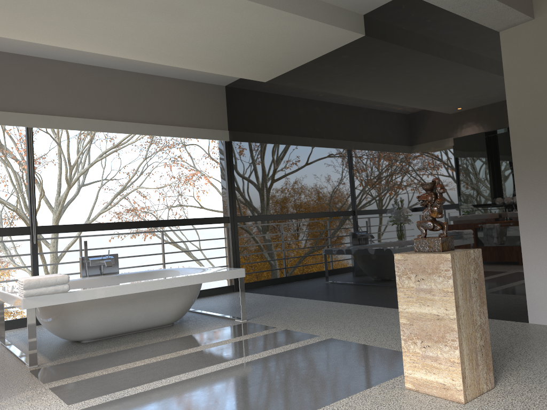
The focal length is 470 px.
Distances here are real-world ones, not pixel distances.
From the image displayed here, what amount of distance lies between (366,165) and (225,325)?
2130mm

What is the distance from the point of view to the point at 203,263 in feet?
27.6

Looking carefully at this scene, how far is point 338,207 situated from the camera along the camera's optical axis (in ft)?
17.1

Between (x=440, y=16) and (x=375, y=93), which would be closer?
(x=440, y=16)

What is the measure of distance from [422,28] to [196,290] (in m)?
3.24

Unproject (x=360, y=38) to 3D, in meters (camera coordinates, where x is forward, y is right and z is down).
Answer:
(4.93, 0.90, -1.69)

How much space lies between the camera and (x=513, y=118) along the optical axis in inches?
147

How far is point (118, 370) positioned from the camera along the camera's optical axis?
318cm

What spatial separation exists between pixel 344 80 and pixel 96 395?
384 cm

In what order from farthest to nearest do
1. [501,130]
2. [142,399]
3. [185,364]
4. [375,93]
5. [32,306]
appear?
[375,93] → [501,130] → [32,306] → [185,364] → [142,399]

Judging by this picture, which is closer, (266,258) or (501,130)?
(501,130)

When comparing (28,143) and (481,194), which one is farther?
(28,143)

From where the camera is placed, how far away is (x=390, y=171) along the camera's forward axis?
4.66 meters

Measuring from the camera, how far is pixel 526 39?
3637 mm

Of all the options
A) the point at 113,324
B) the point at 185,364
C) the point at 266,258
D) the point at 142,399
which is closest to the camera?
the point at 142,399

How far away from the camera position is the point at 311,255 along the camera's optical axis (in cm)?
557

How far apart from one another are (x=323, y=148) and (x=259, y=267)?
1.94 m

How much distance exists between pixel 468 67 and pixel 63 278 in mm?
3682

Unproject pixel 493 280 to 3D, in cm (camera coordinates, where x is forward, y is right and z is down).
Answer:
(388, 180, 66)

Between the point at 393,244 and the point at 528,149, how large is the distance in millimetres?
1513

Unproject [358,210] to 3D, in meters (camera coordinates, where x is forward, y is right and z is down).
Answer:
(4.99, 0.90, 0.10)

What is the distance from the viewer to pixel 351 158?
5.06 meters

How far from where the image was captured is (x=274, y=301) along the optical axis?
18.4 ft
